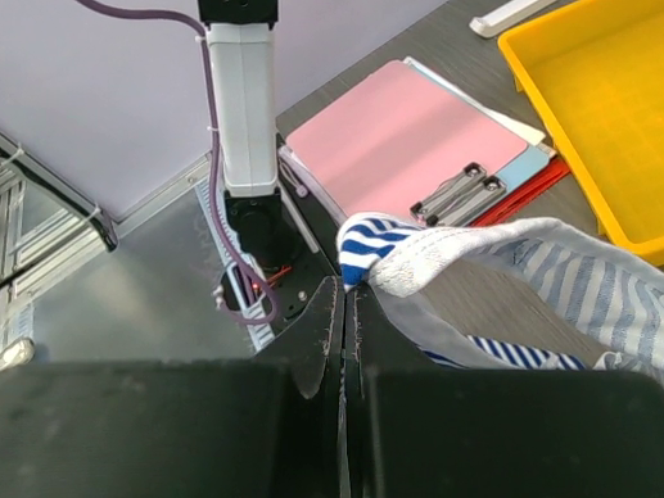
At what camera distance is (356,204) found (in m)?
0.64

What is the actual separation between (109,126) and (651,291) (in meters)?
0.79

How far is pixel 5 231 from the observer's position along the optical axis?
106.3 cm

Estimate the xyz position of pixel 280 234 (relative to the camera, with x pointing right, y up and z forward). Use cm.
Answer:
(-6.1, 1.8, 60.9)

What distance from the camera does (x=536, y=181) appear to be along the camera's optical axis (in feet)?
1.82

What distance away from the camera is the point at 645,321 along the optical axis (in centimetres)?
18.9

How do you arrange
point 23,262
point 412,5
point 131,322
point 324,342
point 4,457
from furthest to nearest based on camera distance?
point 23,262, point 412,5, point 131,322, point 324,342, point 4,457

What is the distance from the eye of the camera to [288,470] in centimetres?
4.8

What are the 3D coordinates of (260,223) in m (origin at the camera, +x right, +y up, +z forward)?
(-0.081, 0.029, 0.575)

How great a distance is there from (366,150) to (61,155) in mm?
479

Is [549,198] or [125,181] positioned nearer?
[549,198]

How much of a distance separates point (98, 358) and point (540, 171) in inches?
25.25

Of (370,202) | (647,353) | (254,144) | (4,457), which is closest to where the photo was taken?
(4,457)

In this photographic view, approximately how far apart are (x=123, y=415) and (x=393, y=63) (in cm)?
81.0

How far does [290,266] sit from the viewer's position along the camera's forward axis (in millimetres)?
647

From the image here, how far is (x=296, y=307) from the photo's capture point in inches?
24.07

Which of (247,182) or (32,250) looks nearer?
(247,182)

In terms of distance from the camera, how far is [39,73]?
705 mm

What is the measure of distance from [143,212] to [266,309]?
0.36 m

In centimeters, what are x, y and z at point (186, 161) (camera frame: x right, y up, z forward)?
(-25.1, 15.3, 88.0)

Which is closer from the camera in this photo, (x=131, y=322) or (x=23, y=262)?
(x=131, y=322)

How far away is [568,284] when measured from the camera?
18.9 cm
